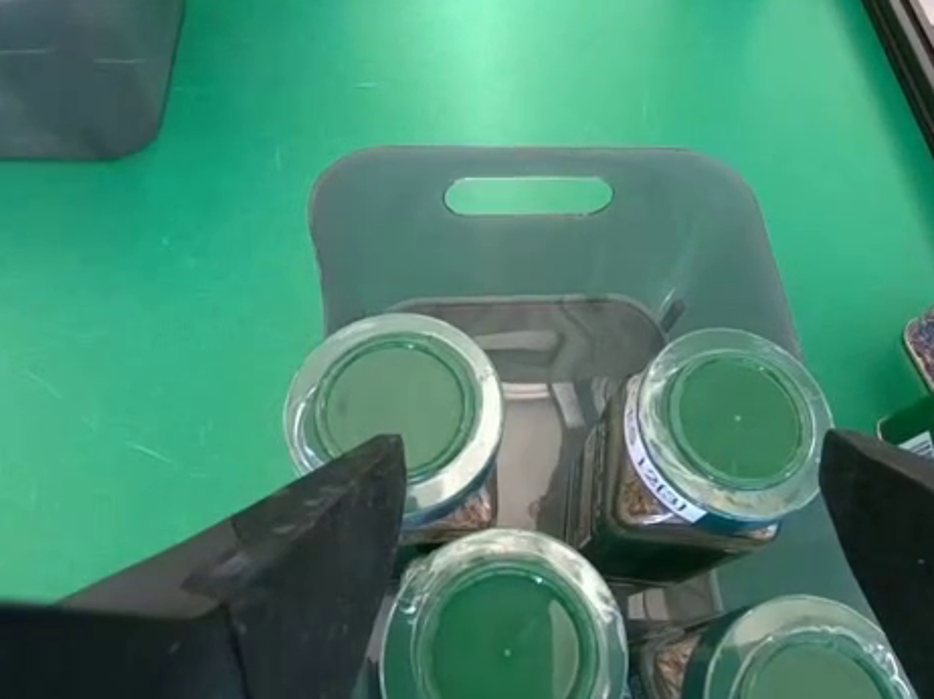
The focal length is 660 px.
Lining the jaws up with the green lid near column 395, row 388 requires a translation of 4 centimeters left and 0 centimeters up.
